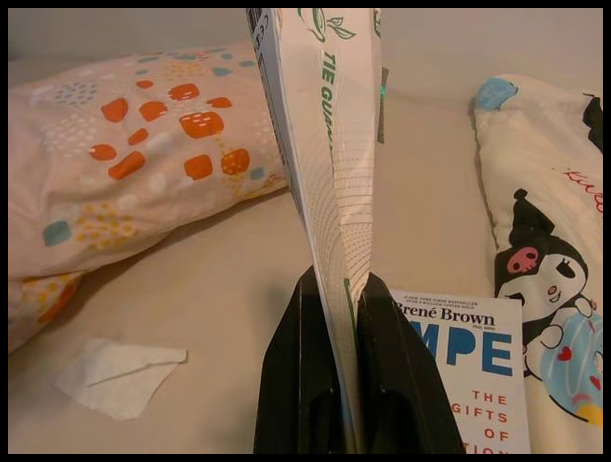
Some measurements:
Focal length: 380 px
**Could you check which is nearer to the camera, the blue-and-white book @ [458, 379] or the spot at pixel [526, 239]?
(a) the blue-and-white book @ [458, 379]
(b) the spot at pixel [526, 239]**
a

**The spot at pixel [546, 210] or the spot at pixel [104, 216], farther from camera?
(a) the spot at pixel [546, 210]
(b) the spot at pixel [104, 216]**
a

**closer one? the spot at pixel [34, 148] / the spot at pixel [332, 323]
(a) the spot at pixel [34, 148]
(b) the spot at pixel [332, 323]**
b

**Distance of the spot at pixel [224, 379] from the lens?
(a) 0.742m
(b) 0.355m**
b

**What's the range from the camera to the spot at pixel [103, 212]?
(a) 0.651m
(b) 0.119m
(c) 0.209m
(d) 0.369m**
d

